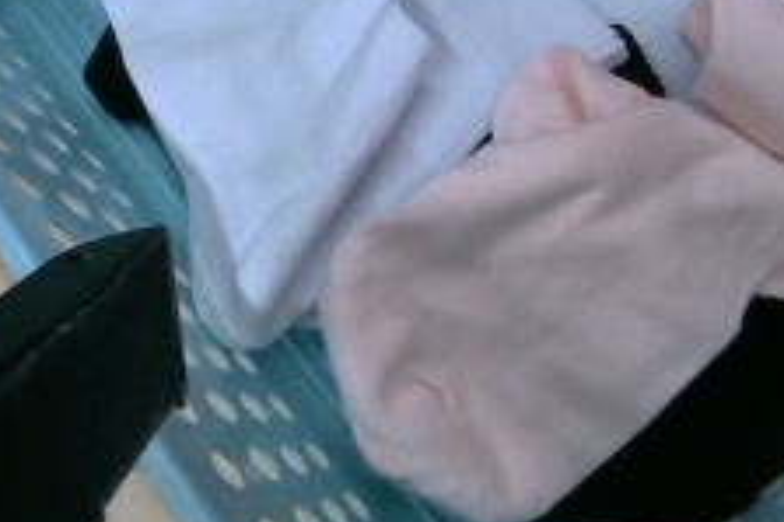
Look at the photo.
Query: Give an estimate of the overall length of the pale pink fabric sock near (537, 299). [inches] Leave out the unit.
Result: 4.2
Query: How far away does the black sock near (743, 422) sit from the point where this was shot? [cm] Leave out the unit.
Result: 17.5
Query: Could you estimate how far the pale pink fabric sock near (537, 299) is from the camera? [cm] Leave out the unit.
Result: 16.8
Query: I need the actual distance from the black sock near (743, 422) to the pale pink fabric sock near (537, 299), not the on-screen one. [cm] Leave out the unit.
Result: 5.7
